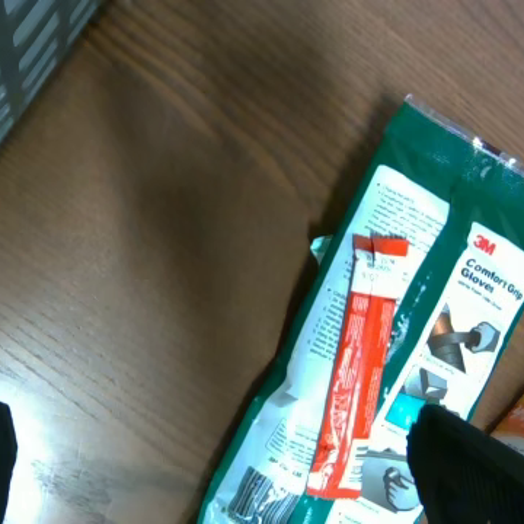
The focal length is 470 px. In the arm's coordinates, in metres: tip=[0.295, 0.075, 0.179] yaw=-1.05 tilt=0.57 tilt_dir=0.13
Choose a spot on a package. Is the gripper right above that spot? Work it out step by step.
Package: pixel (449, 197)
Spot straight below the gripper: (129, 340)
Error right in the picture ~ 0.179 m
Error up in the picture ~ 0.085 m
Picture right, in the arm's axes = (cos(yaw), sin(yaw)) = (cos(-1.05), sin(-1.05)) = (0.498, -0.867)
Picture up, in the arm's axes = (-sin(yaw), cos(yaw)) = (0.867, 0.498)
Move = error right * picture right + error up * picture up = 0.179 * (0.498, -0.867) + 0.085 * (0.867, 0.498) = (0.163, -0.113) m
Goal = tip + move = (0.295, 0.075) + (0.163, -0.113) = (0.458, -0.038) m
Distance to move = sqrt(0.163**2 + (-0.113)**2) = 0.198 m
Lined up (within 0.02 m)? 0.198 >= 0.02, so no
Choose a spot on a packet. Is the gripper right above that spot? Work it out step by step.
Packet: pixel (377, 275)
Spot straight below the gripper: (129, 340)
Error right in the picture ~ 0.135 m
Error up in the picture ~ 0.039 m
Picture right, in the arm's axes = (cos(yaw), sin(yaw)) = (cos(-1.05), sin(-1.05)) = (0.498, -0.867)
Picture up, in the arm's axes = (-sin(yaw), cos(yaw)) = (0.867, 0.498)
Move = error right * picture right + error up * picture up = 0.135 * (0.498, -0.867) + 0.039 * (0.867, 0.498) = (0.101, -0.098) m
Goal = tip + move = (0.295, 0.075) + (0.101, -0.098) = (0.396, -0.023) m
Distance to move = sqrt(0.101**2 + (-0.098)**2) = 0.141 m
Lined up (within 0.02 m)? 0.141 >= 0.02, so no
